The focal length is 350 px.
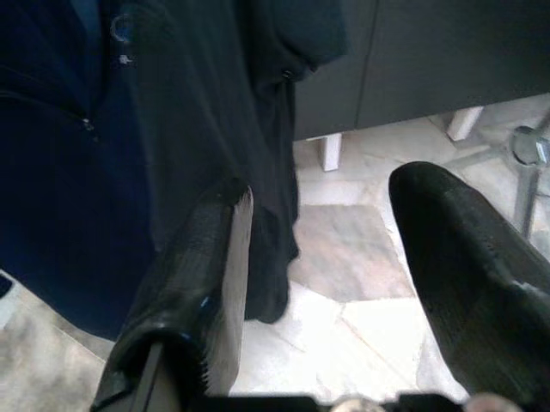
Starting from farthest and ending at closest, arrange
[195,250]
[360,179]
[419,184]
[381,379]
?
1. [360,179]
2. [381,379]
3. [419,184]
4. [195,250]

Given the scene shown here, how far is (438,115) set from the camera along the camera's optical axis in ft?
3.54

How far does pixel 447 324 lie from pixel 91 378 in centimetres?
84.6

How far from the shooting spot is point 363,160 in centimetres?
100.1

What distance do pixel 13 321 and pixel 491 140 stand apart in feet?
4.38

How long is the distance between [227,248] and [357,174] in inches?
37.17

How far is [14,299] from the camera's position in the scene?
83.5 centimetres

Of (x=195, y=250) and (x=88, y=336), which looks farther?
(x=88, y=336)

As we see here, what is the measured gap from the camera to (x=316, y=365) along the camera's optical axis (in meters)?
0.70

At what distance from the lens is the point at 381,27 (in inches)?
22.42

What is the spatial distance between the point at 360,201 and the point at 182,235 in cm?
89.1

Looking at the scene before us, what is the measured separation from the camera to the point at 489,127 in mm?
1038

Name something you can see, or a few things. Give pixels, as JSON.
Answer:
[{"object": "dark garments", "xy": [129, 129]}]

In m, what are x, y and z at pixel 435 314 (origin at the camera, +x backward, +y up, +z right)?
(-0.074, -0.024, 0.034)

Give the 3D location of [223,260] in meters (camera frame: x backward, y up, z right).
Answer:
(-0.060, -0.010, -0.009)

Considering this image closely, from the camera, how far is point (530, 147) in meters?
0.54

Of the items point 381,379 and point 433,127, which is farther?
point 433,127

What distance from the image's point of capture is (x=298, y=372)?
0.69m
